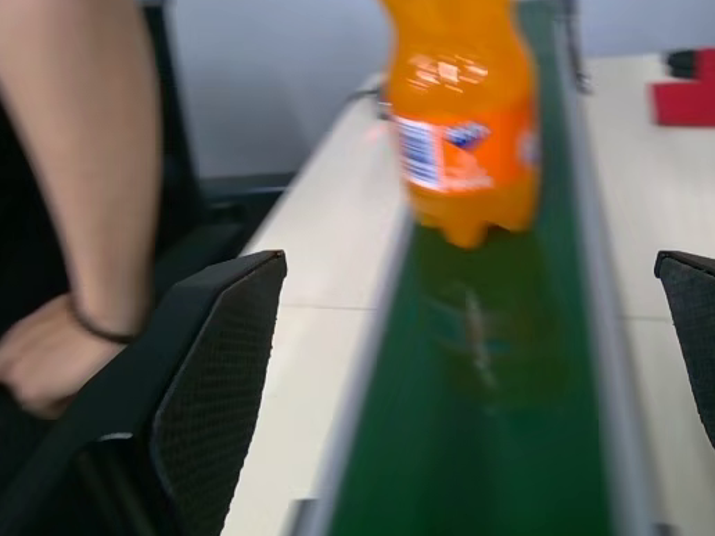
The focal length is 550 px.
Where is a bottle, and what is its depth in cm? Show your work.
Pixel: (463, 87)
Edges: (390, 73), (530, 56)
Size in pixels = sqrt((530 - 390)^2 + (73 - 56)^2) = 141 px
Physical size: about 5.7 cm
Depth = focal length * physical size / size in pixels = 550 * 5.7 / 141 = 22.2 cm
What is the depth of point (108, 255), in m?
0.38
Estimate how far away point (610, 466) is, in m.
0.15
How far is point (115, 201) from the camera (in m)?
0.37
